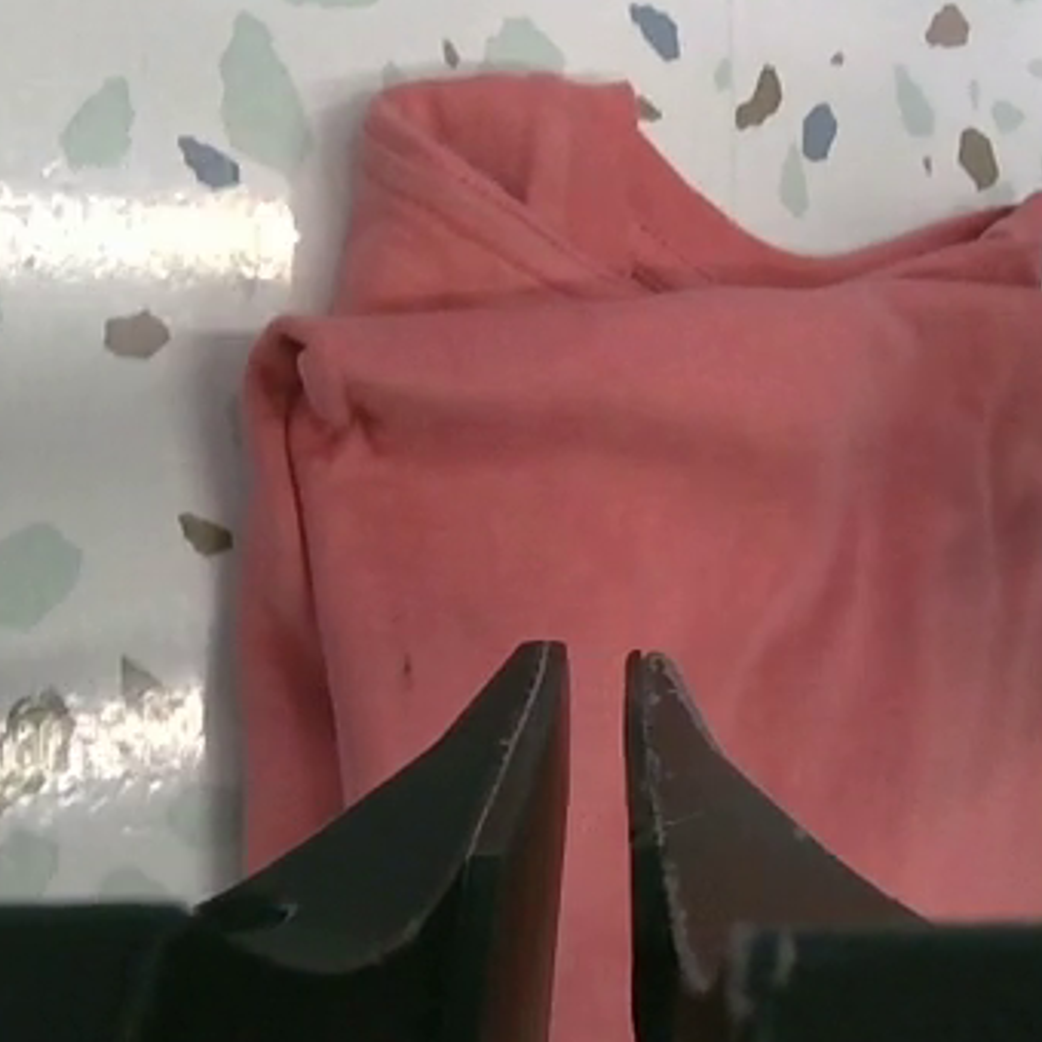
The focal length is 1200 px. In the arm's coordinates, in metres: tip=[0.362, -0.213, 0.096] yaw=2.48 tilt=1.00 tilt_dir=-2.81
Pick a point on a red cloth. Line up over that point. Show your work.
Red cloth: pixel (589, 418)
Spot straight below the gripper: (342, 598)
Error right in the image ≈ 0.050 m
Error up in the image ≈ 0.030 m
Image right, in the arm's axes = (cos(yaw), sin(yaw)) = (cos(2.48), sin(2.48)) = (-0.789, 0.614)
Image up, in the arm's axes = (-sin(yaw), cos(yaw)) = (-0.614, -0.789)
Move = error right · image right + error up · image up = 0.050 · (-0.789, 0.614) + 0.030 · (-0.614, -0.789) = (-0.058, 0.007) m
Goal = tip + move = (0.362, -0.213) + (-0.058, 0.007) = (0.304, -0.206) m
Length of the move = √((-0.058)² + 0.007²) = 0.058 m
Lined up already (within 0.02 m)? 0.058 ≥ 0.02, so no
